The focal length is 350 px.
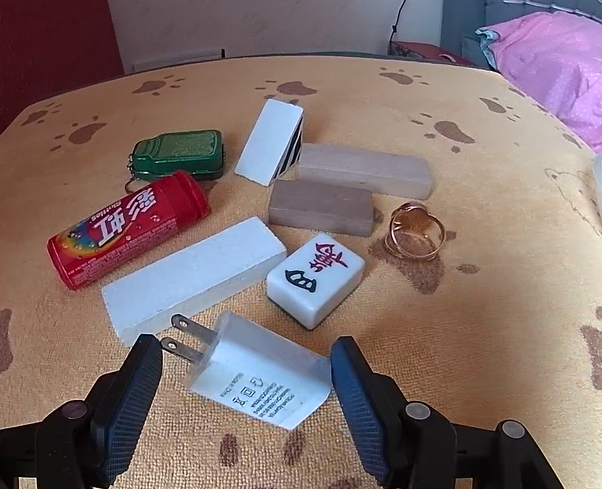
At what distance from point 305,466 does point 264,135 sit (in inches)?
7.73

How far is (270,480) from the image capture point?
0.110m

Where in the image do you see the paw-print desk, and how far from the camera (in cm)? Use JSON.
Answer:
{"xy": [497, 348], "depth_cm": 15.2}

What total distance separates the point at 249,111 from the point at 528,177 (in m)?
0.261

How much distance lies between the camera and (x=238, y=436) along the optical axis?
121mm

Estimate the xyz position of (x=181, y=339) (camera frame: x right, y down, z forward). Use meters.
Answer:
(-0.053, 0.043, 0.147)

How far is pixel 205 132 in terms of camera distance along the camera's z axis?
238 mm

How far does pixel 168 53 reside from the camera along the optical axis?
1262 mm

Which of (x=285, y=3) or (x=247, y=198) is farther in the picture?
(x=285, y=3)

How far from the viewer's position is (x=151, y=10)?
1.104m

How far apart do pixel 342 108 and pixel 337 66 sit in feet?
0.449

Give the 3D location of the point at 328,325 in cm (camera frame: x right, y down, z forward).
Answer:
(1.3, 3.7, 15.9)

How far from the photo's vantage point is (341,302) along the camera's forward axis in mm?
168

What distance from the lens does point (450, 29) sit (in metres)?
1.383

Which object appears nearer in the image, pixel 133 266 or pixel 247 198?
pixel 133 266

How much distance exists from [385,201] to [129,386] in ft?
0.610

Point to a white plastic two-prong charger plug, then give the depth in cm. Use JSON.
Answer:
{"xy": [256, 372], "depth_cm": 10.2}

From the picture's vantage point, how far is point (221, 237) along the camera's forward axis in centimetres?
17.2
